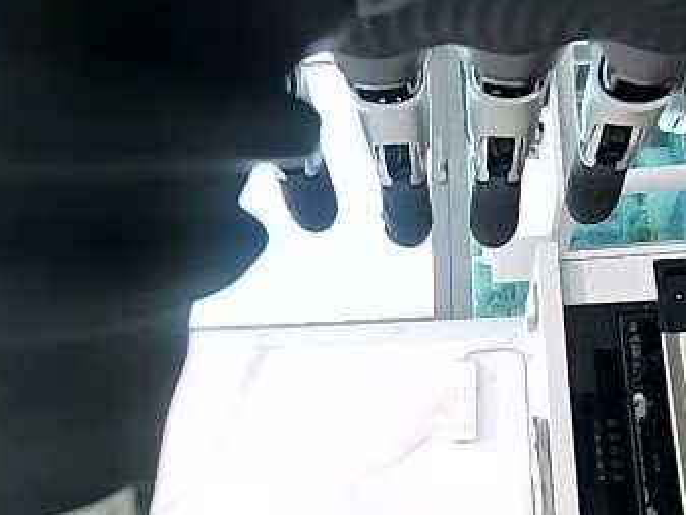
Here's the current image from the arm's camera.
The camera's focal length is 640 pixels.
Of point (499, 469) and point (100, 489), is the latter farther from the camera? True or false?
Answer: false
Estimate how far from the lens point (149, 369) is. [cm]
Answer: 7.1 centimetres
Which has the lower depth value, point (96, 448) or point (597, 513)?
Answer: point (96, 448)
Work out how far point (440, 31) is from the camera's viewpoint. [cm]
Answer: 9.2 centimetres
From the camera's point of view, is point (9, 404) more than 12 centimetres away? True or false?
Answer: false
need distance point (149, 369) to point (440, 31)
[cm]
Answer: 5.9 centimetres
